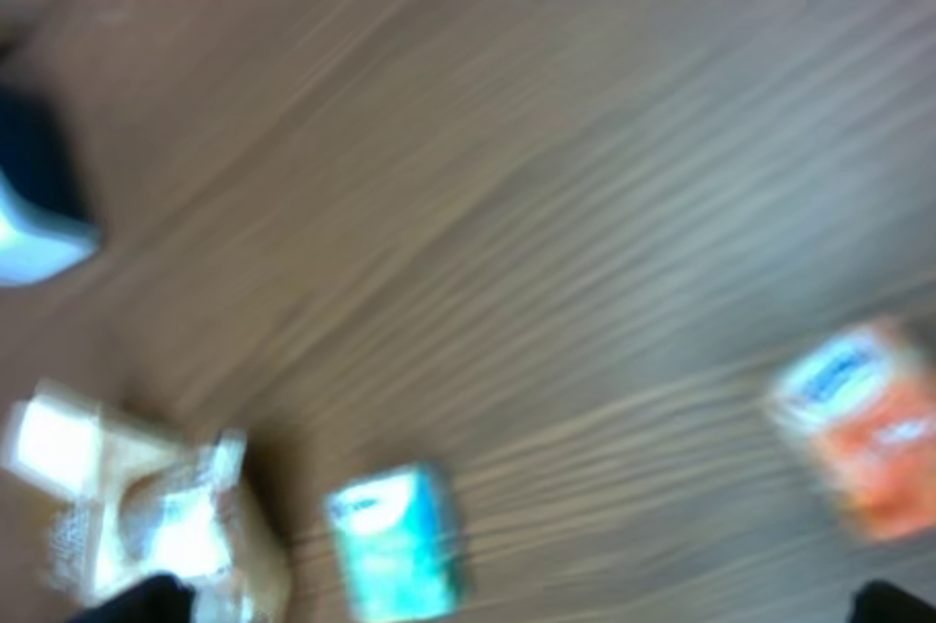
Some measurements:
### Would a person facing the camera see the teal packet at (385, 512) to the left of the orange pack?
1. no
2. yes
1. no

### To close the sideways distance to the orange pack, should the arm shift right or left as seen by the wrist camera?
1. right
2. left
1. right

